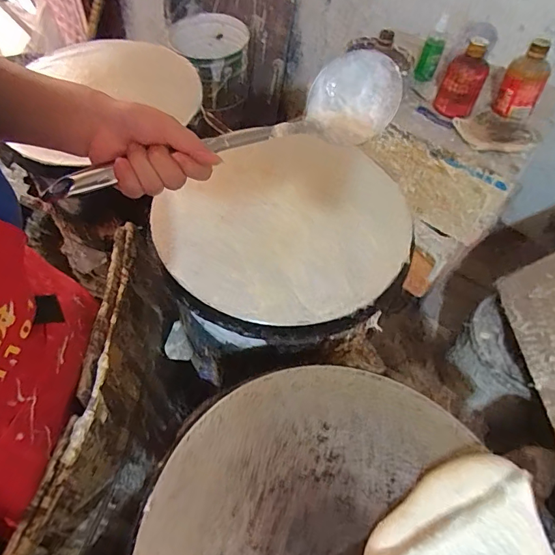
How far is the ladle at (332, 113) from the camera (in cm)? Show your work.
Edges: (47, 201), (385, 54)
True size ≈ 34.7 cm
Size in pixels = sqrt((385 - 47)^2 + (201 - 54)^2) = 369 px
Focal length ≈ 430 px
Distance from the camera = focal length * true size / size in pixels = 430 * 34.7 / 369 = 40.4 cm
